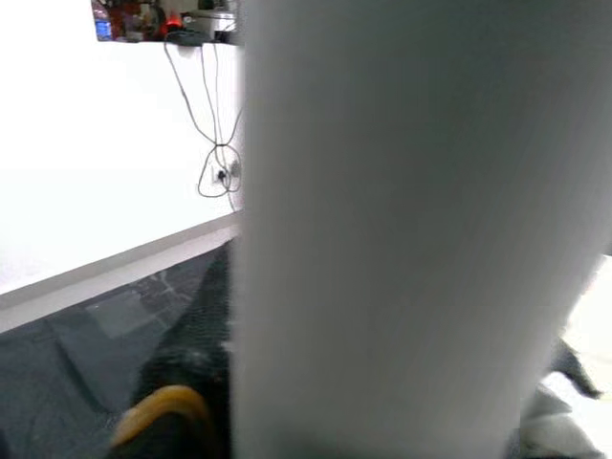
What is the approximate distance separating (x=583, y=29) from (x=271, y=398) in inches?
2.75

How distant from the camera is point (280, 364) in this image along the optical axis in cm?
6.4

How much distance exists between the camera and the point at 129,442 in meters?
0.06

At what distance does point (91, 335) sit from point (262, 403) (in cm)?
35.9

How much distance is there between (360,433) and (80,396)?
31.8 centimetres

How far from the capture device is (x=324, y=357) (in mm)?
61

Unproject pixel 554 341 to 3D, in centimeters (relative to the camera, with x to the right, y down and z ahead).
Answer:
(4.0, 1.9, 6.3)

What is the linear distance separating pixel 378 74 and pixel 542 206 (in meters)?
0.03

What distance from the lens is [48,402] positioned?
0.968ft

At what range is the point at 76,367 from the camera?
0.33 meters

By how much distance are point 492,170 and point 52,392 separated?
0.37 meters

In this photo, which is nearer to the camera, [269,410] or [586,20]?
[586,20]

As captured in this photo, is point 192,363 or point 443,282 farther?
point 192,363

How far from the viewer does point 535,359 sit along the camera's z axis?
0.205ft

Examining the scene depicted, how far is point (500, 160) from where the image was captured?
0.05m

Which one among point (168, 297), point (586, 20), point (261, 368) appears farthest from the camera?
point (168, 297)

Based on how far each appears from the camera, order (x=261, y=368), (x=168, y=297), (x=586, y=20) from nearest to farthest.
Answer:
(x=586, y=20) < (x=261, y=368) < (x=168, y=297)

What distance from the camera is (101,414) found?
29.0 cm

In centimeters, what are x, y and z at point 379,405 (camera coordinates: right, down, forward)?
(1.2, 2.9, 6.2)

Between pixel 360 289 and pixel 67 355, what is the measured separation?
0.37 m

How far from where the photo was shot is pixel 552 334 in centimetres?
6.1

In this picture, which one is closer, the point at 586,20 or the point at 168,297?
the point at 586,20

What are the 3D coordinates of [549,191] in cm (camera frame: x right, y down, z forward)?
(3.1, -0.4, 4.9)
